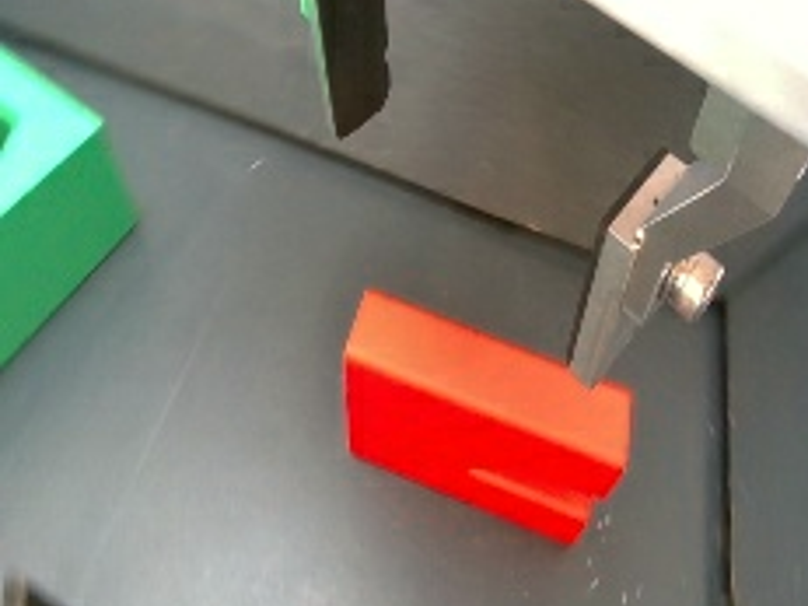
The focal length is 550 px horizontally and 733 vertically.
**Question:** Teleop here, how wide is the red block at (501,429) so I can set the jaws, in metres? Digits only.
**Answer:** 0.061

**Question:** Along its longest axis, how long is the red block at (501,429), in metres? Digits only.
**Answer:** 0.099

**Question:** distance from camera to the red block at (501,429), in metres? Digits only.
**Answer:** 0.190

